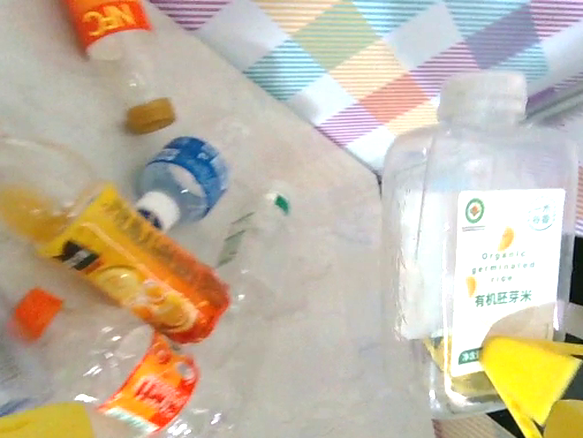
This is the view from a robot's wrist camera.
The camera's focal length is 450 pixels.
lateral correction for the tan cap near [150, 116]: Left
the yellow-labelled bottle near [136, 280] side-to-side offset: 11.7 cm to the left
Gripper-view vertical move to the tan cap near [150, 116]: Up
